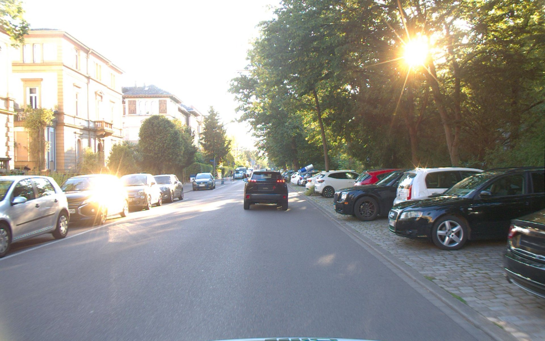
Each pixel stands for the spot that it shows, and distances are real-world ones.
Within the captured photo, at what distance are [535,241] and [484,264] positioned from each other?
8.09 feet

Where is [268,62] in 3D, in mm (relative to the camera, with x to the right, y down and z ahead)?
(-390, -4486, 20541)

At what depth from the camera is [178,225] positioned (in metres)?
11.9

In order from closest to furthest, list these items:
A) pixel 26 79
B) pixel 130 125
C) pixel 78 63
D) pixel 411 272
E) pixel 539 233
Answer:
pixel 539 233 → pixel 411 272 → pixel 26 79 → pixel 78 63 → pixel 130 125

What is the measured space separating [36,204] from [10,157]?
2398cm

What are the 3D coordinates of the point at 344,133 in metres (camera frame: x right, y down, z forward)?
(4.35, -2.10, 29.44)

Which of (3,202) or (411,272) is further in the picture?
(3,202)

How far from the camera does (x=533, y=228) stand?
4635 millimetres

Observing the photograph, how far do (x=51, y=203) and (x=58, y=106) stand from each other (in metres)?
30.8

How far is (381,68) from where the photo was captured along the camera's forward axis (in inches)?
973

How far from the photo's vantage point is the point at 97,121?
44658mm

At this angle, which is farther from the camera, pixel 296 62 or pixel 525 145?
pixel 296 62

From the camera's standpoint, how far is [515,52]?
1779 cm

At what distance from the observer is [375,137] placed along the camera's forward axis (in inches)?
1301

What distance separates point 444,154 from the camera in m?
24.3

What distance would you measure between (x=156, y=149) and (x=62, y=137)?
26.2ft

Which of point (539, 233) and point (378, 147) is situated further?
point (378, 147)

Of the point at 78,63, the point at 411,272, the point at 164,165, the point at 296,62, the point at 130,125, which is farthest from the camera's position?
the point at 130,125

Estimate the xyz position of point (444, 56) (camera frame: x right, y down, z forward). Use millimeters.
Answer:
(6031, -3821, 16490)

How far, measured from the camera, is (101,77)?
153 ft

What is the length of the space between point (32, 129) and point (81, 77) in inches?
301

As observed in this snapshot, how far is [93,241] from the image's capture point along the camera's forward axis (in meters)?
9.35

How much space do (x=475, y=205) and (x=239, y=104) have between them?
54.7m
